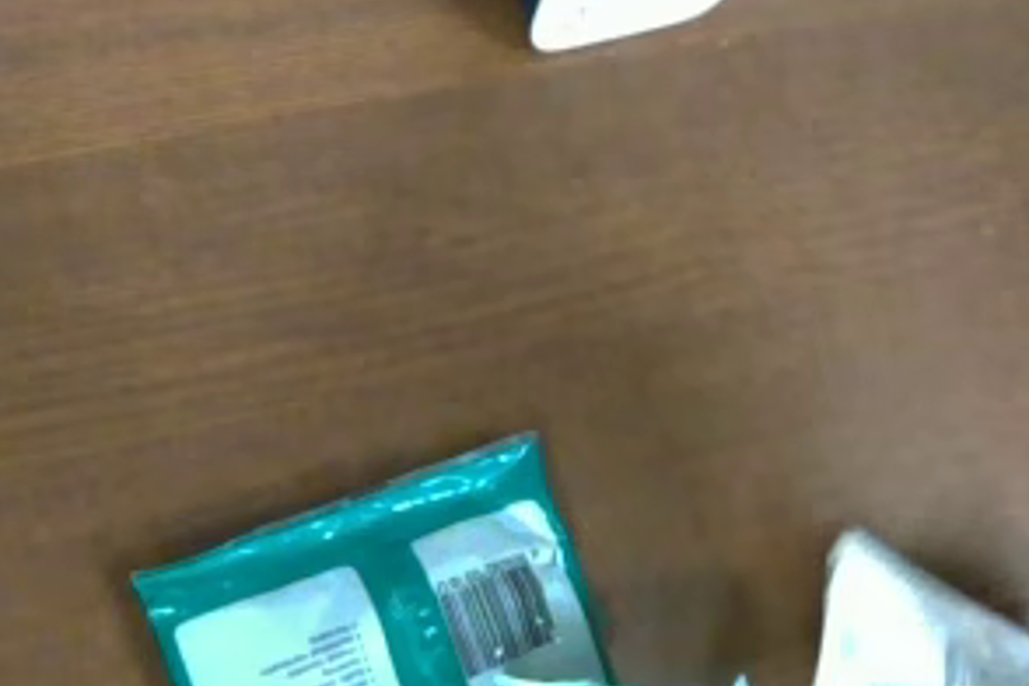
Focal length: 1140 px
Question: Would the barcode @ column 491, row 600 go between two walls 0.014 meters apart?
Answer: no

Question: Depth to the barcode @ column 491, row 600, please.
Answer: ~0.367 meters

